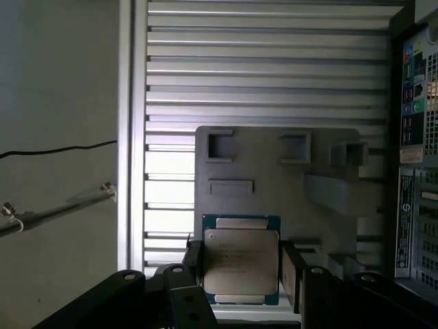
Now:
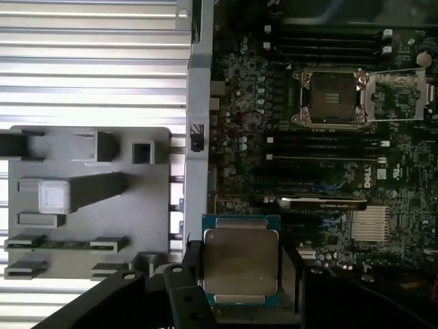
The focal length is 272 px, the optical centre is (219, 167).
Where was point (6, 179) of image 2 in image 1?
[192, 181]
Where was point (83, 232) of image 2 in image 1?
hidden
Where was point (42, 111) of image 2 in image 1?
[230, 110]
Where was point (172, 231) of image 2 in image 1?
[358, 233]
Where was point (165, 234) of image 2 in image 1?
[353, 235]
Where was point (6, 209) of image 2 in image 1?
[190, 209]
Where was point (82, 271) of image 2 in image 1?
hidden
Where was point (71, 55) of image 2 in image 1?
[261, 53]
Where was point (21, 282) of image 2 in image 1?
hidden
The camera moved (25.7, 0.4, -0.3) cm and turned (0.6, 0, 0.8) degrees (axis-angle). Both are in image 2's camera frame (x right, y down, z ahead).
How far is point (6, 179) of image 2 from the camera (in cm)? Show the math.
Same point in image 1: (192, 181)
Lens distortion: small
With the camera's turn undone = (192, 181) rotated by (-0.6, 0, -0.8) degrees = (192, 184)
Disparity in x = 192 - 6 = 186 px
Pixels from centre = 192 - 219 = -27 px
Depth = (focal length * move right - pixels from centre * move ahead) / disparity = (272 * 25.7 - (-27) * (-0.3)) / 186 = (6990.4 - 8.1) / 186 = 6982.3 / 186 = 37.5 cm
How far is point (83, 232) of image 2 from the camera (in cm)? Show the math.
Same point in image 1: hidden, so can't triangulate
Estimated depth: about 36.6 cm
